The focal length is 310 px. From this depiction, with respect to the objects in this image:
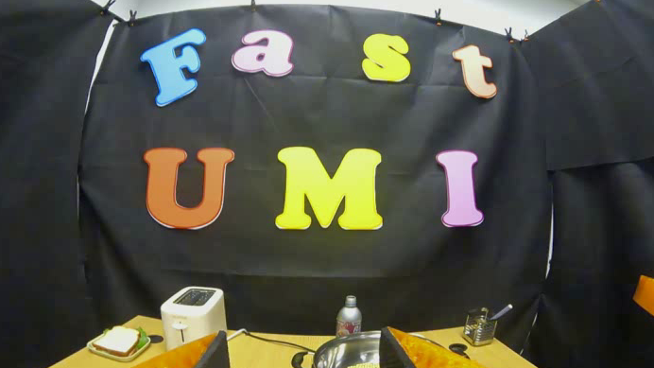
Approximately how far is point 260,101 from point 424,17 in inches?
32.90

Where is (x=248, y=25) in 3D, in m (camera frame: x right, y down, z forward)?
(-0.307, -0.744, 1.048)

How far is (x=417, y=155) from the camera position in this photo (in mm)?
1005

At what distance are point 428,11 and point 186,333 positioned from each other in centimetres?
164.9

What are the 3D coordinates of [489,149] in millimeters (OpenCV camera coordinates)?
(588, -149, 981)

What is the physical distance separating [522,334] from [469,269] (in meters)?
0.408

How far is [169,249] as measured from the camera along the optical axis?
889mm

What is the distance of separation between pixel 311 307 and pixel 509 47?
149.5cm

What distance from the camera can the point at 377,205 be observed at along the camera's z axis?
0.990 m

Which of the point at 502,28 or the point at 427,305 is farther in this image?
the point at 502,28

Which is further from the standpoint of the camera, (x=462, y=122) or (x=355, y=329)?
(x=462, y=122)

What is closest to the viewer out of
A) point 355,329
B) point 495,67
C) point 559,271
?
point 355,329

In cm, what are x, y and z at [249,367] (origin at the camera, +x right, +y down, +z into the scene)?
(-17.7, 48.7, 57.1)

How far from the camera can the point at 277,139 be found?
0.992m

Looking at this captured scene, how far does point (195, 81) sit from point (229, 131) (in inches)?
10.83

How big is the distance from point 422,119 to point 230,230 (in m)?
0.793

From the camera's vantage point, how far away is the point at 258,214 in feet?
3.130

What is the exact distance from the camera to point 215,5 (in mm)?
1192

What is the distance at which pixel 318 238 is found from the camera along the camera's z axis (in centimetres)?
96.3

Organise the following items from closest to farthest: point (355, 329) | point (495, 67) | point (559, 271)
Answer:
point (355, 329), point (559, 271), point (495, 67)

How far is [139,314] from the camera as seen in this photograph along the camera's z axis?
2.705 ft

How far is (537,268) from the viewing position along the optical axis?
0.888 m

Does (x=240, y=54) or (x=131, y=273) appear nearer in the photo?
(x=131, y=273)
